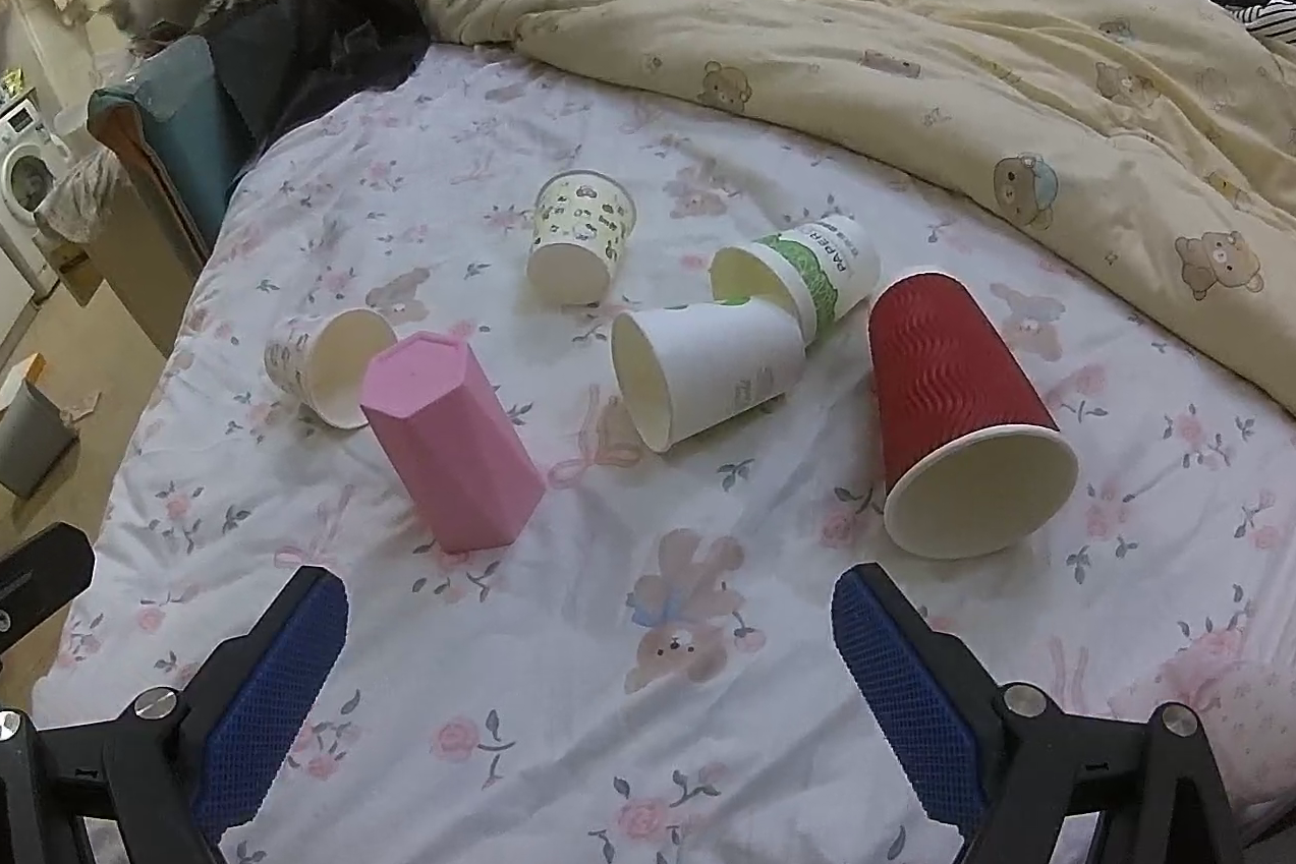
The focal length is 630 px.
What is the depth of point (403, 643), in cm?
26.9
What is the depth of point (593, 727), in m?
0.226
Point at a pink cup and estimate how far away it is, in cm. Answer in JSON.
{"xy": [441, 424], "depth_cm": 25.1}
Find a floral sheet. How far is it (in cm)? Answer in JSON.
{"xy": [554, 820], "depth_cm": 19.8}
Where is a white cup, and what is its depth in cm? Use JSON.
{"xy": [695, 365], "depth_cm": 28.0}
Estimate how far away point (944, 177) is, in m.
0.389
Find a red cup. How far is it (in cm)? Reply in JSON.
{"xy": [978, 461], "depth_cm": 20.6}
